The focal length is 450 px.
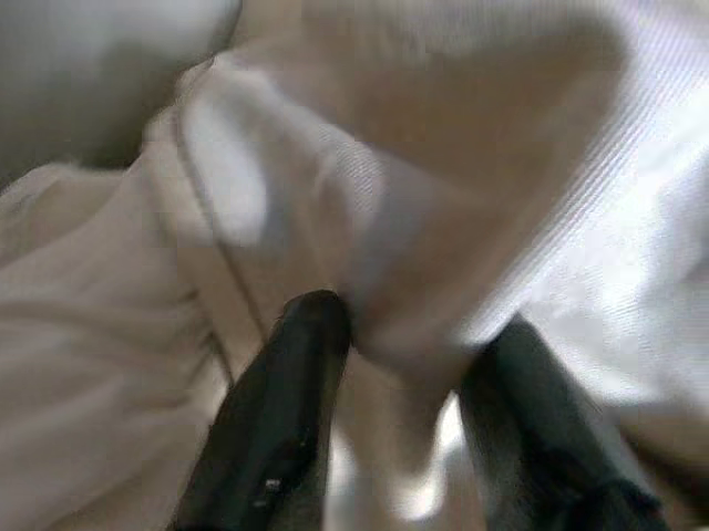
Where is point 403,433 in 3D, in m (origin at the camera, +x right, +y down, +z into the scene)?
(0.009, 0.033, 0.089)

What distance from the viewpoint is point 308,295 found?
0.086 metres

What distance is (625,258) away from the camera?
91 millimetres

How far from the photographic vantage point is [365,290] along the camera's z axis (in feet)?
0.300

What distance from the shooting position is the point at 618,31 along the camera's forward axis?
6.3cm

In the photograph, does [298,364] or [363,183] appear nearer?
[298,364]

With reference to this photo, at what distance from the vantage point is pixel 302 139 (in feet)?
0.359

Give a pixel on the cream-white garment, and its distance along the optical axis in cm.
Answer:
(442,199), 8.3 cm

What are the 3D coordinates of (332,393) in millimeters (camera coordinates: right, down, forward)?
(-4, 20, 72)

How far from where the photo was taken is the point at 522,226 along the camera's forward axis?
0.214 feet

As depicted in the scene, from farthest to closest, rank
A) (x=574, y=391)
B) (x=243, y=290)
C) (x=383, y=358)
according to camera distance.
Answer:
(x=243, y=290) > (x=383, y=358) > (x=574, y=391)

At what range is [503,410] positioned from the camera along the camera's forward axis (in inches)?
2.50

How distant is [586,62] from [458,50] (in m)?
0.027

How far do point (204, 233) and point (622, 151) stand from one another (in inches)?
3.88

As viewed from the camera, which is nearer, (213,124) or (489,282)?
(489,282)

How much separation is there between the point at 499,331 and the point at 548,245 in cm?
1.5

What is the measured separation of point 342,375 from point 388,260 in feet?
0.080

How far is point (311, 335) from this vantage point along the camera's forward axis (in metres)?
0.075
